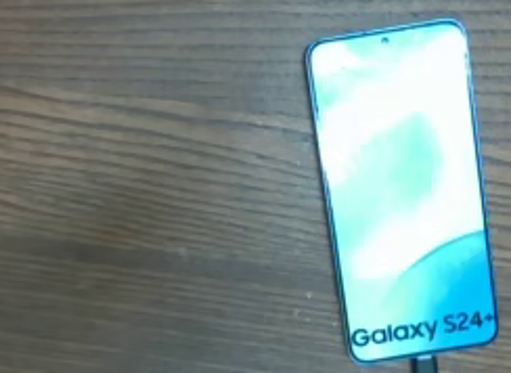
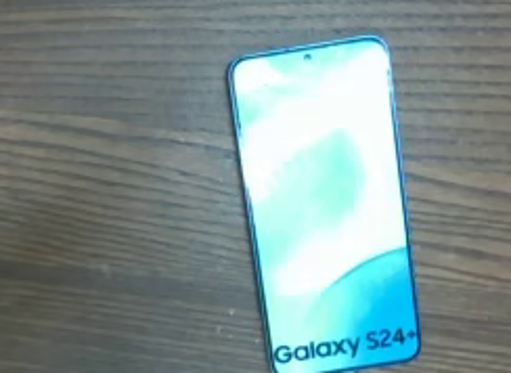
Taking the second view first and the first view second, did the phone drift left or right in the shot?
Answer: right
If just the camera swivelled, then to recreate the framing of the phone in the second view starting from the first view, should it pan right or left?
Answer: right
